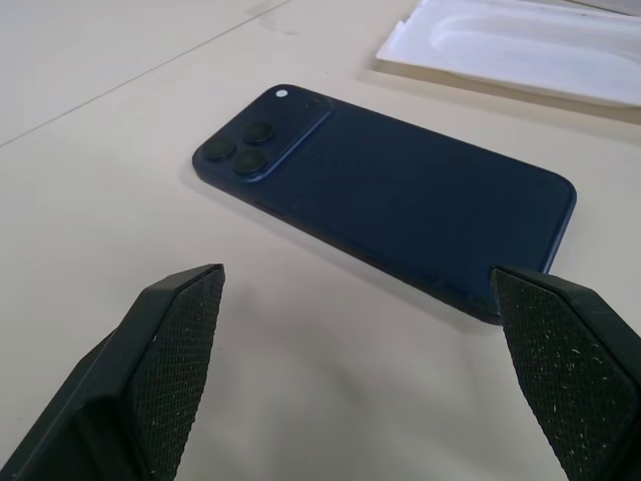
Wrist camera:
the phone estimated length:
15.6 centimeters
distance from camera to the phone:
15.1 centimeters
